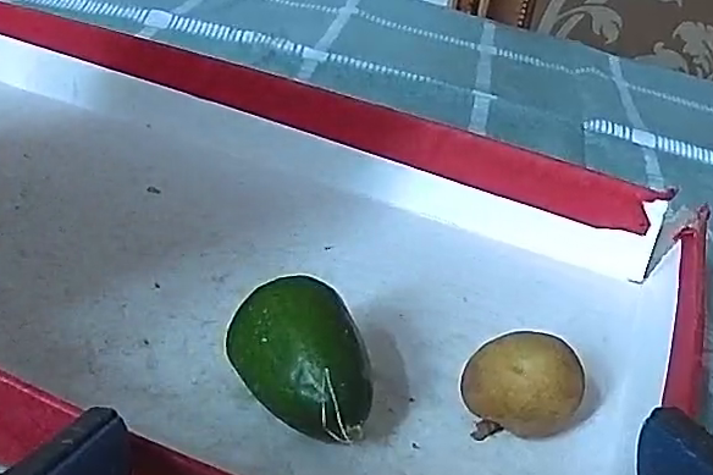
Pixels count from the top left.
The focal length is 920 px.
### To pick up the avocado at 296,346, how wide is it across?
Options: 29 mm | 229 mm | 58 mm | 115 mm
29 mm

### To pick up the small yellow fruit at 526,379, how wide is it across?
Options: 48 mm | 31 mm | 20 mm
31 mm

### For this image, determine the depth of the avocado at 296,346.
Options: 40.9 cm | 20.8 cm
20.8 cm

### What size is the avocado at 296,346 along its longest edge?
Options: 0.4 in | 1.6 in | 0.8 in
1.6 in

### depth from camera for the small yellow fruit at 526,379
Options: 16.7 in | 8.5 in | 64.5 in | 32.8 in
8.5 in

